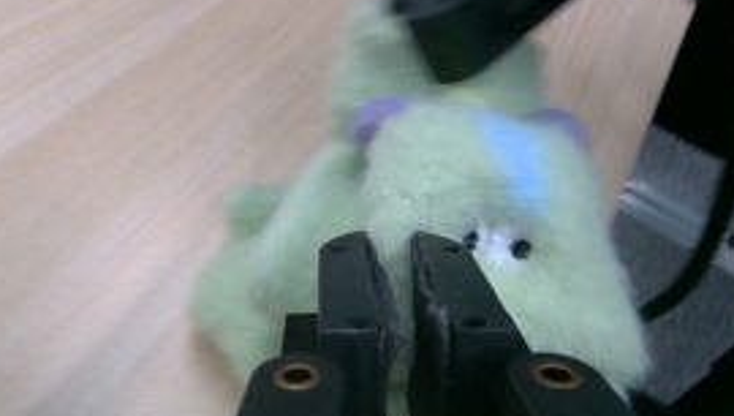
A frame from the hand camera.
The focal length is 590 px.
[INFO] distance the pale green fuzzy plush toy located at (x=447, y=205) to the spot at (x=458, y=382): 1.8 inches
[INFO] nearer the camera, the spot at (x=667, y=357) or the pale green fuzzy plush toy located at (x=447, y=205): the pale green fuzzy plush toy located at (x=447, y=205)
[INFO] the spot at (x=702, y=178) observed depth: 54.2 inches
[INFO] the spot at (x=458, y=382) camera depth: 2.8 inches
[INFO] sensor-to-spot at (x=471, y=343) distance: 2.8 inches
